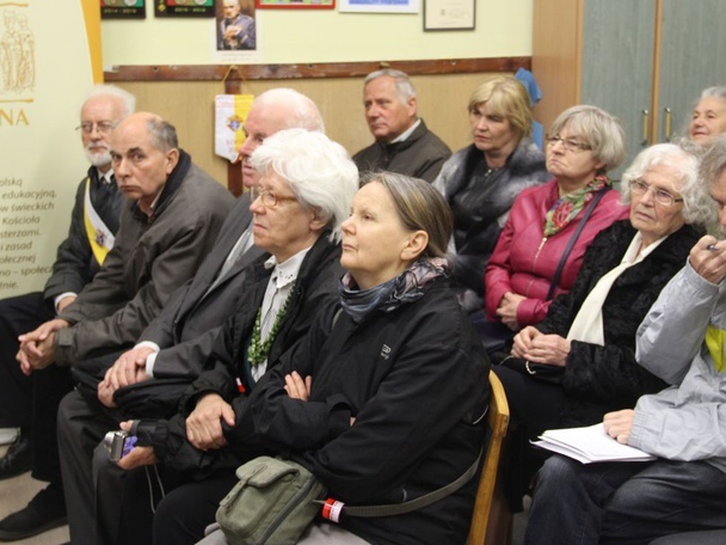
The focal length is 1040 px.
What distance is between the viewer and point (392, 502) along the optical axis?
2.13 meters

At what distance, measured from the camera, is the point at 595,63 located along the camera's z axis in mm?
4947

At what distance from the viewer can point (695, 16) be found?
16.7ft

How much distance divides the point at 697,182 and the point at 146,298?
5.80ft

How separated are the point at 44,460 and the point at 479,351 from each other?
2.08 metres

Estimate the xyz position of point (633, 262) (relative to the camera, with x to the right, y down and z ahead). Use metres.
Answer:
(0.75, -0.03, 2.85)

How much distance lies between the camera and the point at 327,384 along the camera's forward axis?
231 centimetres

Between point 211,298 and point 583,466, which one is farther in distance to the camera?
point 211,298

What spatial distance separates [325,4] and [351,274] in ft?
8.99

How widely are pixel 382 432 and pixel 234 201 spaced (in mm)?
1576

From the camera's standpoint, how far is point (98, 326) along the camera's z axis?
11.4 ft

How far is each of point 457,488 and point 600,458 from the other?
1.10 feet

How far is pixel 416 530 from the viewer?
2.13m

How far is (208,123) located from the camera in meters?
4.70

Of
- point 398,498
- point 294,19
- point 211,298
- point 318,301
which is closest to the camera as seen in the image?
point 398,498

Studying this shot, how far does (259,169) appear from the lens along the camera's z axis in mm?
2837

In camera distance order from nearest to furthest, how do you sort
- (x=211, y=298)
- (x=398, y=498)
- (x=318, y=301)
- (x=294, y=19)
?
1. (x=398, y=498)
2. (x=318, y=301)
3. (x=211, y=298)
4. (x=294, y=19)

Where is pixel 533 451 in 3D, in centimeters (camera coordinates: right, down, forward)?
(48, 50, 291)

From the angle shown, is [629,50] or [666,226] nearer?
[666,226]

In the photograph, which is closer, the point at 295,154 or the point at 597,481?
the point at 597,481

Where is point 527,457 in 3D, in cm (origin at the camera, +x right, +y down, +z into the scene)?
(46, 52, 292)

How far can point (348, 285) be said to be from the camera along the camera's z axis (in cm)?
237

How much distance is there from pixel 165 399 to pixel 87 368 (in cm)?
49
